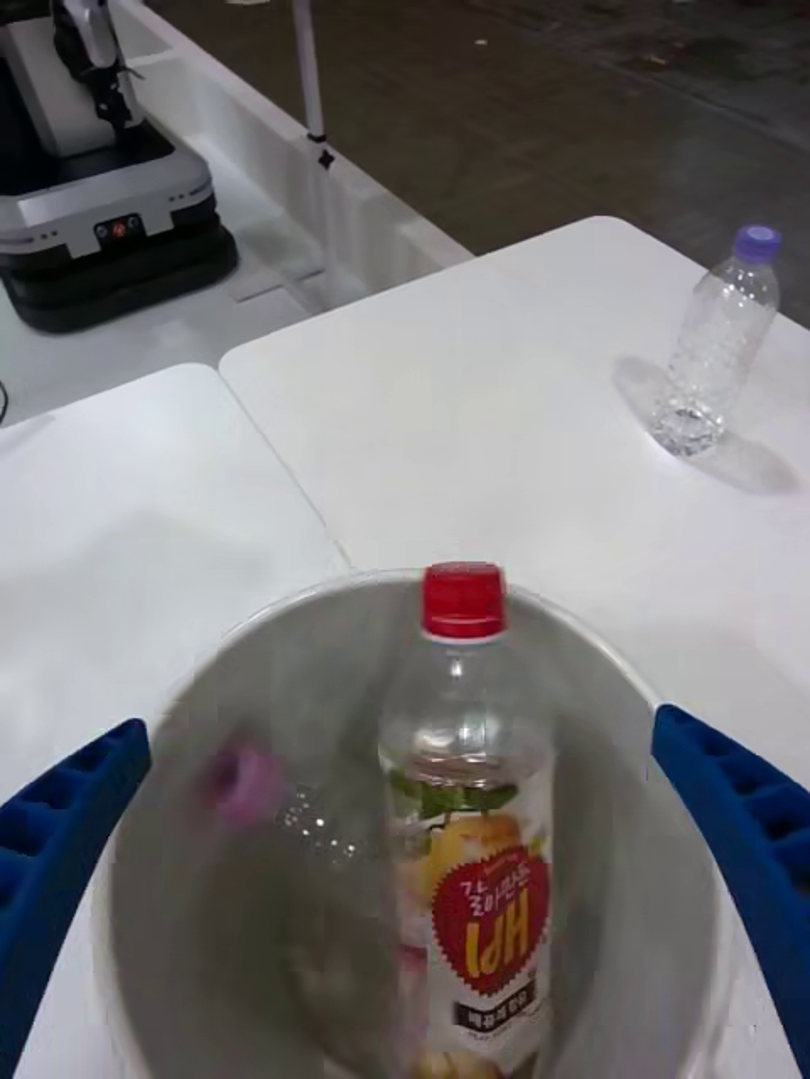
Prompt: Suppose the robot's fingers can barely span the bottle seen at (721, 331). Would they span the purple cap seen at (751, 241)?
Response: yes

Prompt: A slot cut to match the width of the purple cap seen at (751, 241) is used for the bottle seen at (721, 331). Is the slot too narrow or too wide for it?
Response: too narrow

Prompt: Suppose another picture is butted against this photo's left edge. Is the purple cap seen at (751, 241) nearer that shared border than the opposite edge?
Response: no

